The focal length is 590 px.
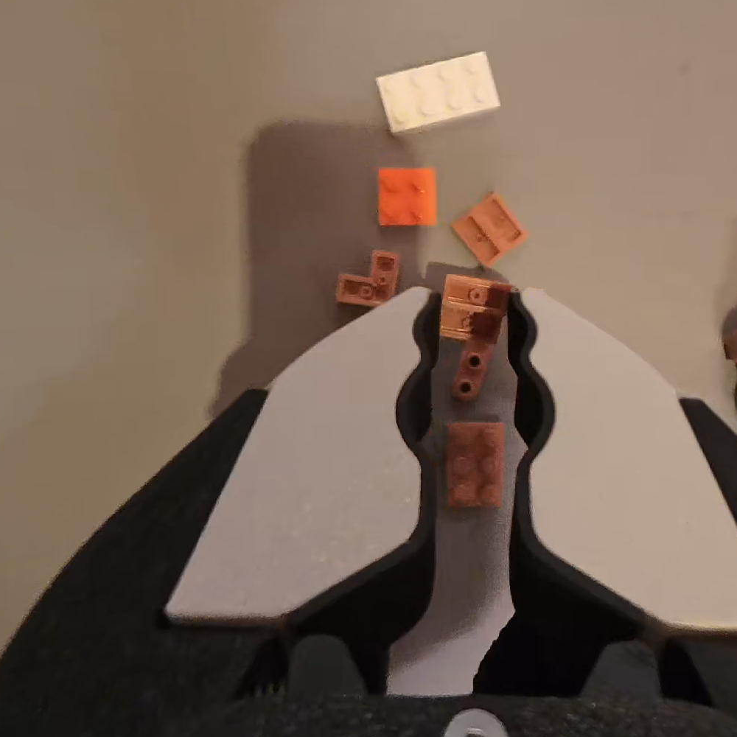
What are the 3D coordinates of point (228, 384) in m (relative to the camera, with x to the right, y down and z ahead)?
(-0.037, 0.004, 0.180)

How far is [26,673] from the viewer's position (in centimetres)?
6.7

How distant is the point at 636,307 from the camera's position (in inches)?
6.57

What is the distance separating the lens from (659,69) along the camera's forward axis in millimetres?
161

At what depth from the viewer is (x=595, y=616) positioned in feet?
0.215

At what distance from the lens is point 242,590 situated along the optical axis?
7.1cm

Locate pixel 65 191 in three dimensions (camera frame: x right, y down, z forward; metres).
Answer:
(-0.080, -0.050, 0.180)

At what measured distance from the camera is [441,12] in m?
0.166

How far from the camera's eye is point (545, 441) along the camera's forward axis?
0.276 ft

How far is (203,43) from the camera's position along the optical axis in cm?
17.3

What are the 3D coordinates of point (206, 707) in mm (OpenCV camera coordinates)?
(-14, 31, 62)

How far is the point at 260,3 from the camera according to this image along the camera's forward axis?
0.171 m
